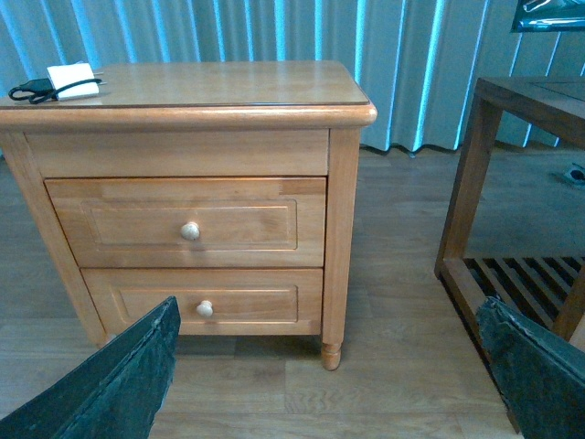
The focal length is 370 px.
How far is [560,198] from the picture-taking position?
4.036 ft

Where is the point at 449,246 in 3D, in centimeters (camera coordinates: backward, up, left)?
(-84.2, -5.2, -36.1)

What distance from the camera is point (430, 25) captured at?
1318mm

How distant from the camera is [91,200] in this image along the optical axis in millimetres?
485

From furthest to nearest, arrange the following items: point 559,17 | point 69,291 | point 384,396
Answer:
point 384,396
point 69,291
point 559,17

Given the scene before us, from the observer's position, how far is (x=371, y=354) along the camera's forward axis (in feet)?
2.32

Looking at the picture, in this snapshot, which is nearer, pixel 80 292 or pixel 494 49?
pixel 80 292

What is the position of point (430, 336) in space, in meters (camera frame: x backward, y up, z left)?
(-0.745, -0.231, -0.281)

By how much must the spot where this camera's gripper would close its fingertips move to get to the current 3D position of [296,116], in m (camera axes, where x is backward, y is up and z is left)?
(-0.316, 0.146, 0.004)

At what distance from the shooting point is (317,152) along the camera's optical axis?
446 mm

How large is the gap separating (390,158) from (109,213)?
127.8 cm

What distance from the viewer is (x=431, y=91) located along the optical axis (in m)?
1.48

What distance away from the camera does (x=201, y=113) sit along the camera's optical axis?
1.368 ft

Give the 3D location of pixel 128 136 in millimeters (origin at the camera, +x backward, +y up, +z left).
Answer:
(-440, 106, 201)

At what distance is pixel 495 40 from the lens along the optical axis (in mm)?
1363

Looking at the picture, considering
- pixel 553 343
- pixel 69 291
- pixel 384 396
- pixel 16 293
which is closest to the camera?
pixel 553 343

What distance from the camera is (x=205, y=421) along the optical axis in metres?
0.60

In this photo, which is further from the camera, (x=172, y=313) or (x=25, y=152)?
(x=25, y=152)

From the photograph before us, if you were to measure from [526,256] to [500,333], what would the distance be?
93.4 cm

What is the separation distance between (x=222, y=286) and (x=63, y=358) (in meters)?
0.41

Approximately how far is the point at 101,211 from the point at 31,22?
1247 millimetres

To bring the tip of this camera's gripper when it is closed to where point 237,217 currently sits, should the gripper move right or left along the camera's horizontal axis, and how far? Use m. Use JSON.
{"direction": "left", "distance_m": 0.085}

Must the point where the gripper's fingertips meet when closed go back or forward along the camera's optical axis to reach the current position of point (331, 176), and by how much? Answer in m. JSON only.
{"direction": "forward", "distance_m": 0.362}

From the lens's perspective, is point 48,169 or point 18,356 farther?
point 18,356

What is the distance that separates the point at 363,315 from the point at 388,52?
1.06 meters

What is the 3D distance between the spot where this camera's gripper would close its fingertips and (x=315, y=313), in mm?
509

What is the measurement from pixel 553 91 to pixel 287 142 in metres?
0.44
